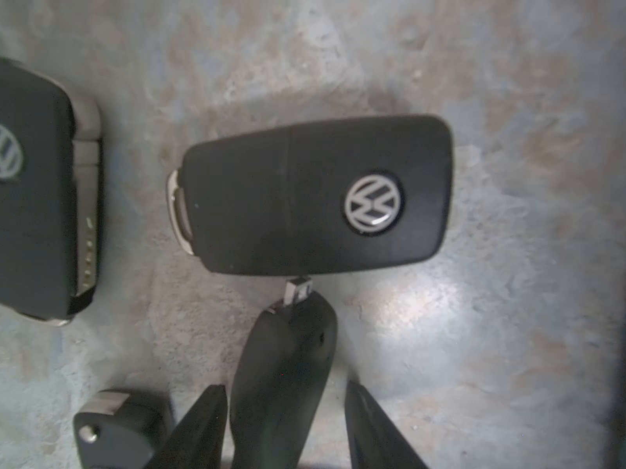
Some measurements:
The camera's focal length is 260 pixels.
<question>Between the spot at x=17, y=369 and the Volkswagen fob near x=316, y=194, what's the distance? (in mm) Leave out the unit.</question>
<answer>132</answer>
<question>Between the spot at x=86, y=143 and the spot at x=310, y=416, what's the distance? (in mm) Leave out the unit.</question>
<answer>96</answer>
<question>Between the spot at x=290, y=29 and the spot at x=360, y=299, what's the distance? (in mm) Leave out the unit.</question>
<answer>69</answer>
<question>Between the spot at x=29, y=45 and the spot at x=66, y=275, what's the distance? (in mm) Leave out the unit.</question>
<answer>55</answer>
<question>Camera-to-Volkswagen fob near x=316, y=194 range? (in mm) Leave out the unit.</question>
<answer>58</answer>
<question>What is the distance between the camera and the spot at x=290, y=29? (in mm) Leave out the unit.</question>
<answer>62</answer>
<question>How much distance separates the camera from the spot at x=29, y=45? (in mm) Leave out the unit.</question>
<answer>61</answer>
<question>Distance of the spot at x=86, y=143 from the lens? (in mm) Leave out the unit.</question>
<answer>62</answer>
